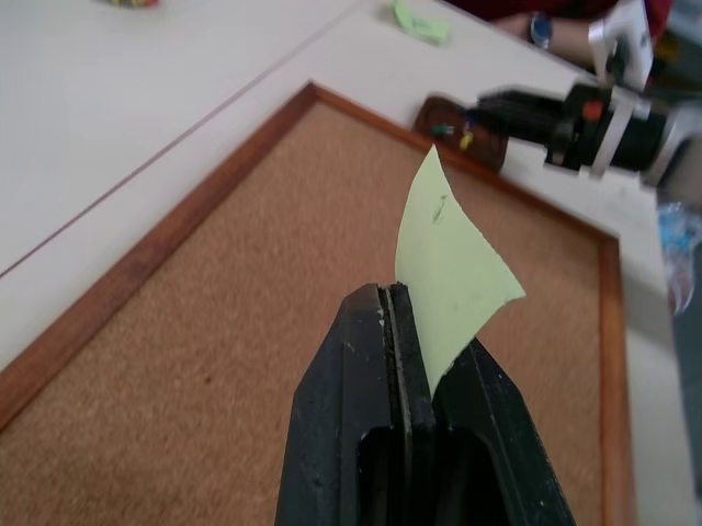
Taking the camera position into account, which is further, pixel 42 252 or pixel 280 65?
pixel 280 65

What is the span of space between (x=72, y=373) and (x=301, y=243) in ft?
0.43

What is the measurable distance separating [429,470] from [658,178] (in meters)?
0.34

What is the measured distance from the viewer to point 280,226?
0.26 metres

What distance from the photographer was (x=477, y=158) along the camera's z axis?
37.0 cm

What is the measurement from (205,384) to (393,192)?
0.19m

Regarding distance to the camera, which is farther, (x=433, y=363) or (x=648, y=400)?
(x=648, y=400)

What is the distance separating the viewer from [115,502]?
0.16 meters

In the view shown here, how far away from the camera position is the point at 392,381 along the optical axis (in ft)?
0.21

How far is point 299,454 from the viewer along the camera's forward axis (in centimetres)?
5.6

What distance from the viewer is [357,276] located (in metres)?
0.26

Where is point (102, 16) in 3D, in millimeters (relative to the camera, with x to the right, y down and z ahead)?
(-210, -210, 361)

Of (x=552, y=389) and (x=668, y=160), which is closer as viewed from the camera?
(x=552, y=389)

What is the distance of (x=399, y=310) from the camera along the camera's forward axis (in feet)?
0.26

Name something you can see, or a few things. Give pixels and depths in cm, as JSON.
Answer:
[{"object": "light green square paper note", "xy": [450, 270], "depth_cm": 7.1}]

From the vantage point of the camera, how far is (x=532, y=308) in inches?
11.11

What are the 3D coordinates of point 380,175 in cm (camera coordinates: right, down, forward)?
(2.2, -6.6, 32.0)

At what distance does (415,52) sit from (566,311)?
0.35 meters
